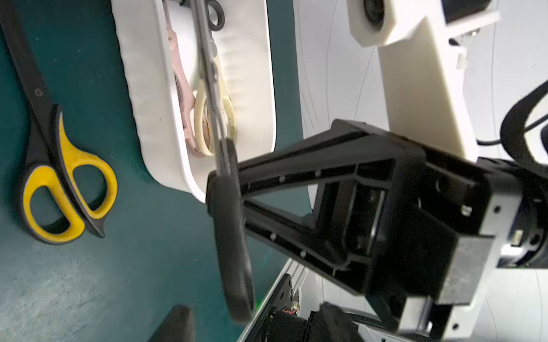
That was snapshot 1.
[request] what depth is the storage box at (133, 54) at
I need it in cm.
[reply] About 21.3 centimeters from the camera.
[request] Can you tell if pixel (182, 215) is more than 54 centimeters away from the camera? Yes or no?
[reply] No.
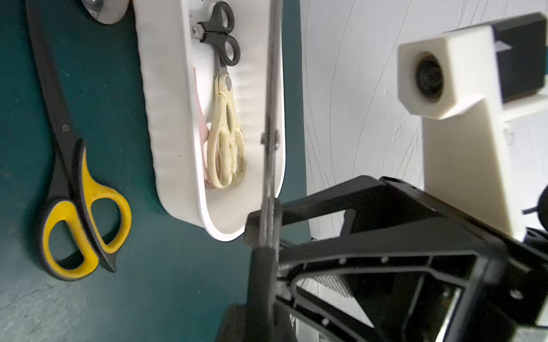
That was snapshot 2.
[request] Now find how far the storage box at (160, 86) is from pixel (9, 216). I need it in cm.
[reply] They're about 11.9 centimeters apart.
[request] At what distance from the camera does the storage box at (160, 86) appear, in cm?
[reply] I'd say 21.0 centimeters.
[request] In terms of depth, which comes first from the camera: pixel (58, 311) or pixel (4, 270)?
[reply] Pixel (4, 270) is closest.
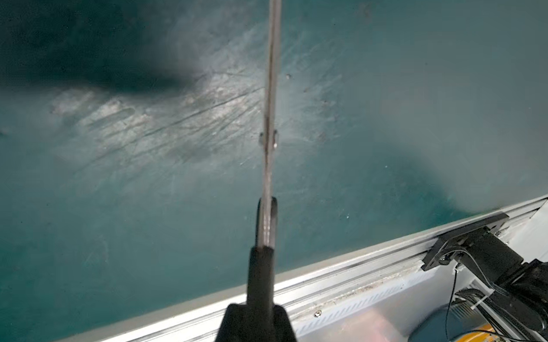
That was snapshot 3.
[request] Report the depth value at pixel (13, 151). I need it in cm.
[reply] Roughly 10.1 centimeters from the viewpoint.
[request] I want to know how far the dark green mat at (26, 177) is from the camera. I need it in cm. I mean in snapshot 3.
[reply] 10.9 centimeters, roughly.
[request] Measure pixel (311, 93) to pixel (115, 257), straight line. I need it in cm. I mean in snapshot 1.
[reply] That's roughly 49.4 centimeters.
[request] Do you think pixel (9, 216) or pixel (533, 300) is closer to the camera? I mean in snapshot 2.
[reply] Pixel (533, 300) is in front.
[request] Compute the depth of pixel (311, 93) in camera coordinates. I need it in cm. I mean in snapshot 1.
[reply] The depth is 62.4 centimeters.
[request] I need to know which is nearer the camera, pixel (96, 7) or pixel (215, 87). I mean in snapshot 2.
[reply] That's pixel (96, 7).
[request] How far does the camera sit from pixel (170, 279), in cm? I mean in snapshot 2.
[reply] Around 27.8 centimeters.
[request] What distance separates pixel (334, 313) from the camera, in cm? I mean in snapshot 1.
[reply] That's 8.9 centimeters.
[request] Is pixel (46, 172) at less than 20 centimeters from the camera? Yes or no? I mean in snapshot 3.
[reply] Yes.
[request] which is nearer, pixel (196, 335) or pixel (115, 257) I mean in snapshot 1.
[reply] Looks like pixel (115, 257).
